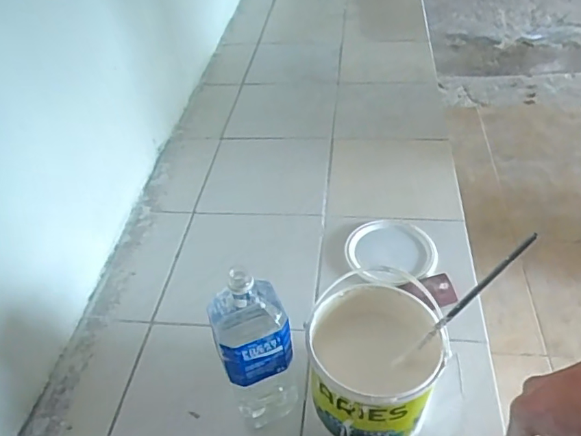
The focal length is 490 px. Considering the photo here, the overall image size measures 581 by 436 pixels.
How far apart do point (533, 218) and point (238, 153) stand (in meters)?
0.94

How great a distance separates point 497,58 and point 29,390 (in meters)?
2.07

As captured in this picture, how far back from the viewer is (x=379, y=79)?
148.1cm

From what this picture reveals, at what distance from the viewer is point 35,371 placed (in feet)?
2.70

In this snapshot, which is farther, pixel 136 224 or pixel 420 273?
pixel 136 224

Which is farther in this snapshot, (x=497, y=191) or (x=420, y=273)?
(x=497, y=191)

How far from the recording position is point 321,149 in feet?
4.23

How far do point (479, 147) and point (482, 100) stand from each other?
36.1 cm

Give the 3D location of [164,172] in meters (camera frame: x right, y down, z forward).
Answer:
(-0.322, -0.116, 1.255)

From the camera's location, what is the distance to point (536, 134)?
1818 millimetres

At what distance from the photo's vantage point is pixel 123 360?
2.835 feet

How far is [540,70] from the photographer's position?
6.941ft

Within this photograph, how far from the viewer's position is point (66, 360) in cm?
87.6

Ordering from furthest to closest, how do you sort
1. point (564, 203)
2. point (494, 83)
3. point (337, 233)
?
point (494, 83) > point (564, 203) > point (337, 233)

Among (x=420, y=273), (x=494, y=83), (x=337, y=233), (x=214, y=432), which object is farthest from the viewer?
(x=494, y=83)

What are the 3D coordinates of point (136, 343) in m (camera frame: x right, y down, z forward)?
(-0.277, 0.226, 0.886)

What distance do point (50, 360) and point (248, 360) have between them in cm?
44.7

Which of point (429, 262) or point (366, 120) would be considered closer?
point (429, 262)

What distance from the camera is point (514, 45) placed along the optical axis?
2097mm

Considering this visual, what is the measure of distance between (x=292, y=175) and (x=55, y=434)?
727 millimetres

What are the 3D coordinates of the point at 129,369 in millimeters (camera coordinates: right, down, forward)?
(-277, 260, 848)

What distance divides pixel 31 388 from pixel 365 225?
0.68 metres

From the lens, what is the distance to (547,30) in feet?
7.04
